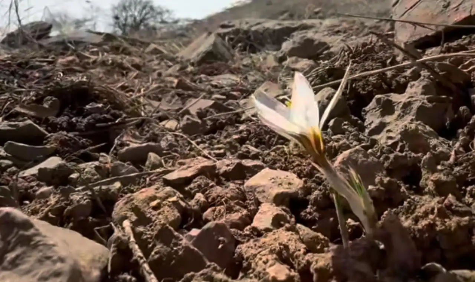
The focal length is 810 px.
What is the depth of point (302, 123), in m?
0.368
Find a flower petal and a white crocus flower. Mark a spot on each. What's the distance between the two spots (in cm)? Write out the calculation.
Flower petal: pixel (335, 98), depth ≈ 37.2 cm
White crocus flower: pixel (310, 137), depth ≈ 36.6 cm
Difference across the image ≈ 2.2 cm
Depth difference = 37.2 - 36.6 = 0.6 cm
Total distance = sqrt(difference across the image^2 + depth difference^2) = sqrt(2.2^2 + 0.6^2) = 2.3 cm
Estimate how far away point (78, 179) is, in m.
0.501
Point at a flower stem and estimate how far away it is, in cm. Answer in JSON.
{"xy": [341, 220], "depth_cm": 37.3}
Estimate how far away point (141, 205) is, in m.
0.426
